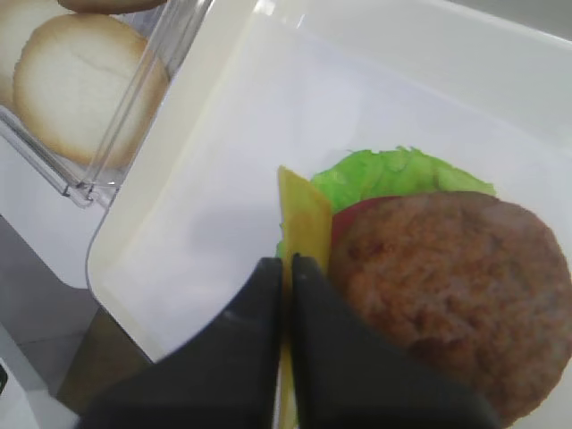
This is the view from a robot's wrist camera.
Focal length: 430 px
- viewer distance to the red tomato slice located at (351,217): 18.5 cm
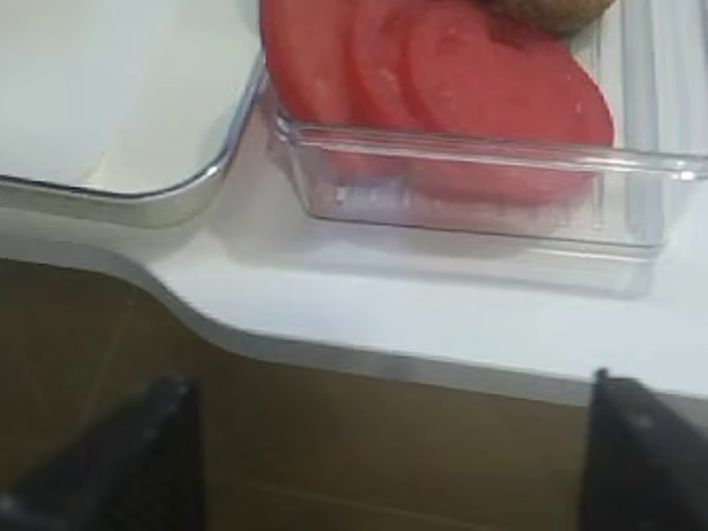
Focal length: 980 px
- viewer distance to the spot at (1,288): 130.3 cm
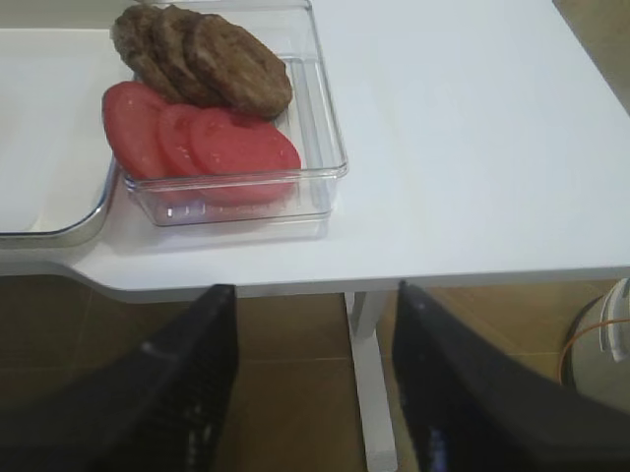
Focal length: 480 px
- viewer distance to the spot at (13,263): 29.9 cm
